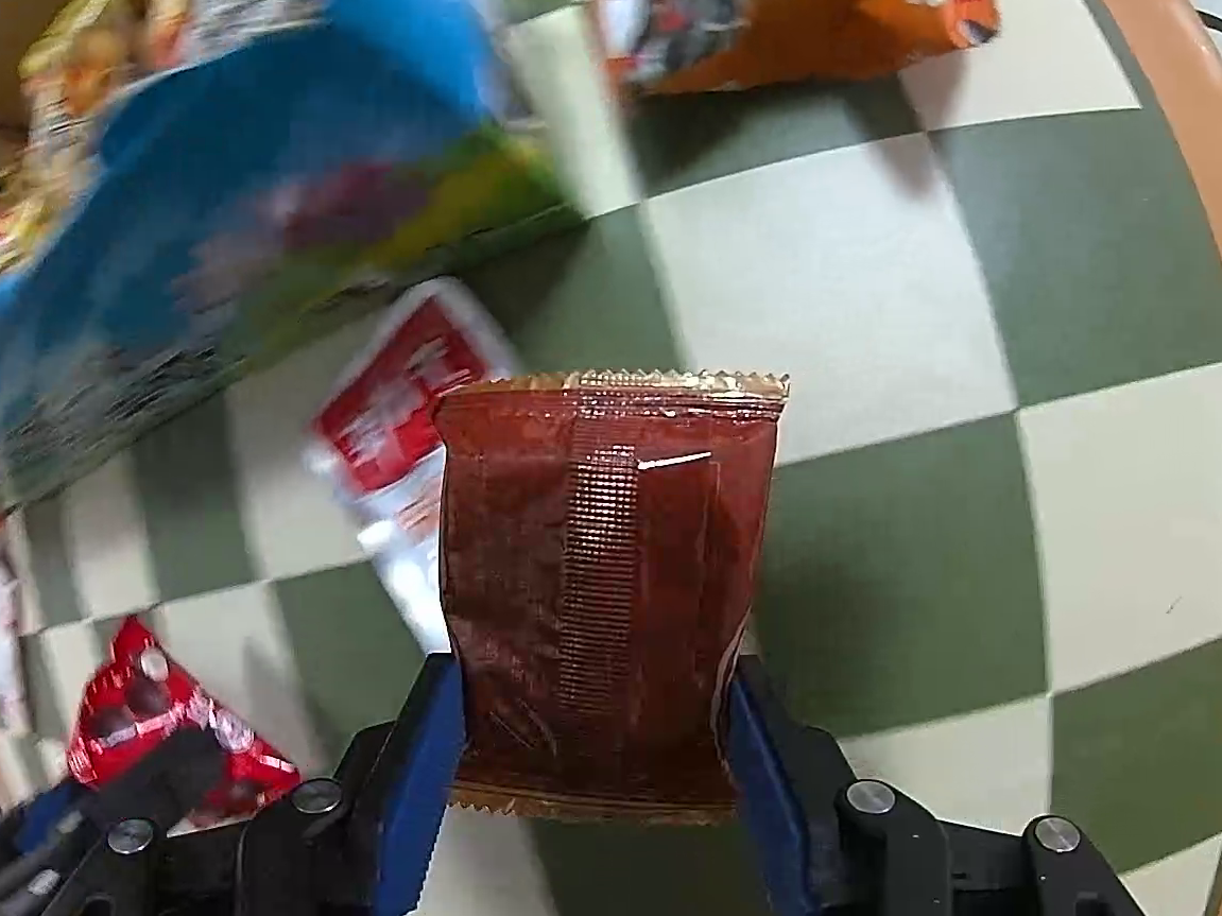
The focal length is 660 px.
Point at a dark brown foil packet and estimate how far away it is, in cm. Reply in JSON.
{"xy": [604, 502], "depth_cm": 9.3}
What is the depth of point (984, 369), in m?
0.122
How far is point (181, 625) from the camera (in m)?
0.204
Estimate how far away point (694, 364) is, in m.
0.141
